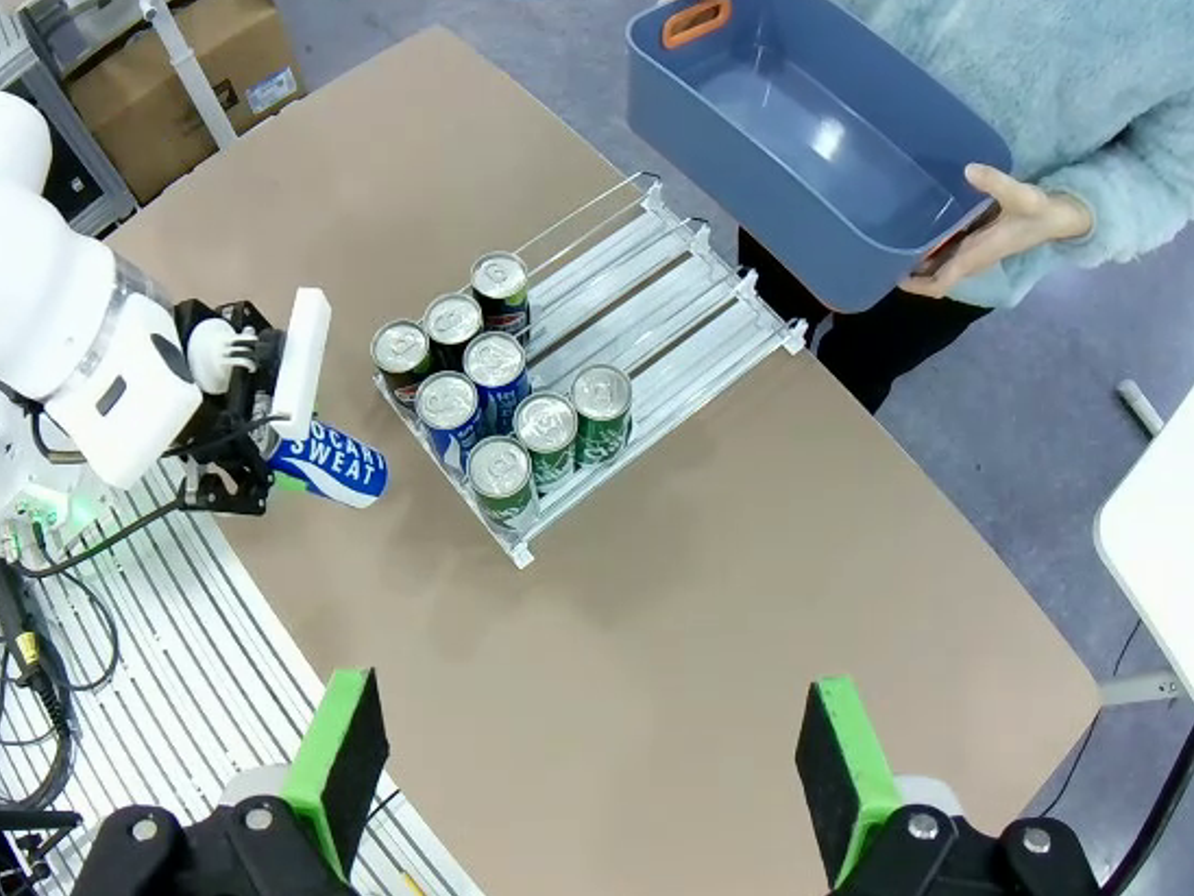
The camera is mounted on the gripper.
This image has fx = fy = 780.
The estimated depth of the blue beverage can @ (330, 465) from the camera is 54.4 centimeters.
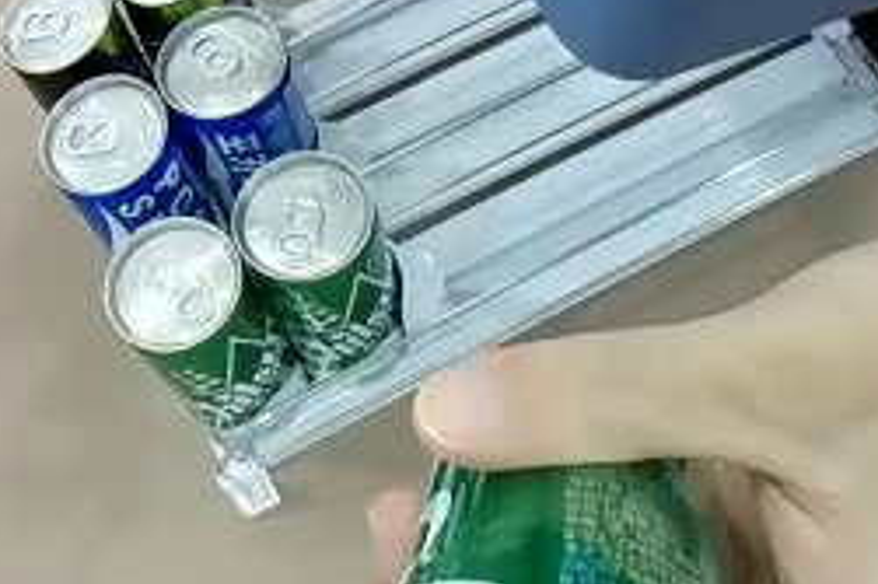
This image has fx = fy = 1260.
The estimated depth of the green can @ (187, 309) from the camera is 43.9 centimeters.
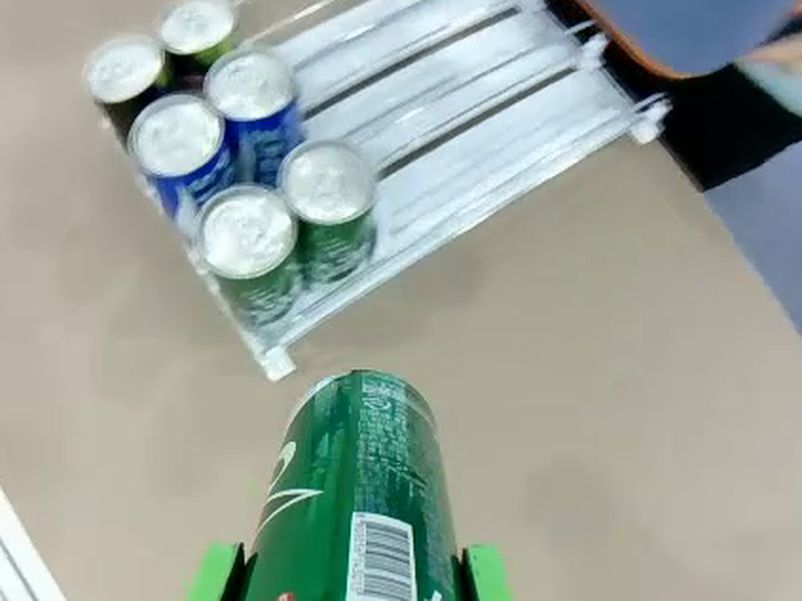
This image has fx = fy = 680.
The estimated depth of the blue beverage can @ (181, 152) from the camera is 35.1 centimeters.
